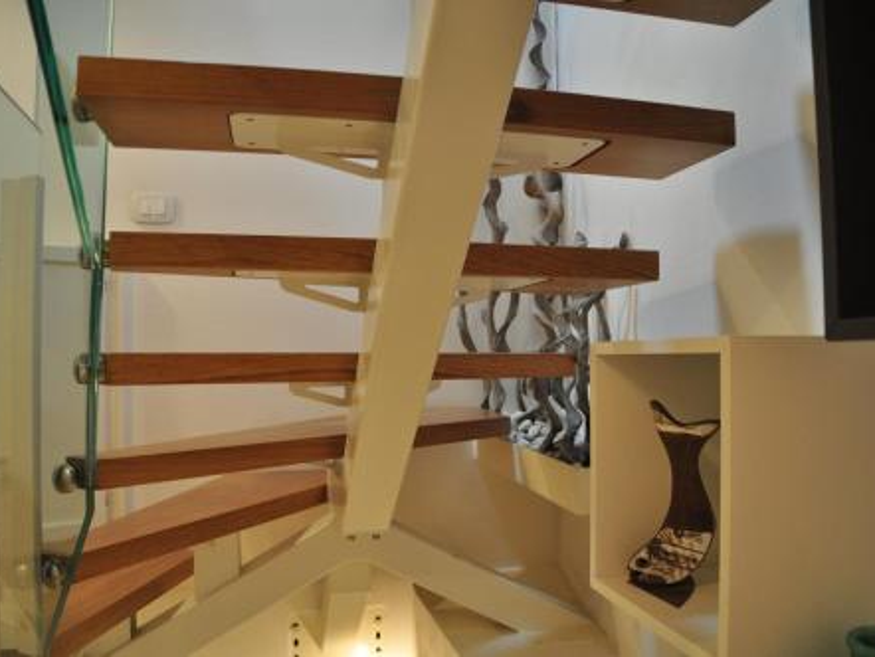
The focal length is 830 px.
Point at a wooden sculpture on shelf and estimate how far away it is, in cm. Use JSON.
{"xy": [681, 513], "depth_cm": 115.0}
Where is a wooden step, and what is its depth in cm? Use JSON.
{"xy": [375, 101], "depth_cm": 102.4}
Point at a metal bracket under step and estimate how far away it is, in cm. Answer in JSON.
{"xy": [379, 137], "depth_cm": 111.0}
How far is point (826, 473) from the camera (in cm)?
96.6
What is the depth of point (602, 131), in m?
1.080
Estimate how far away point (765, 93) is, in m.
1.316
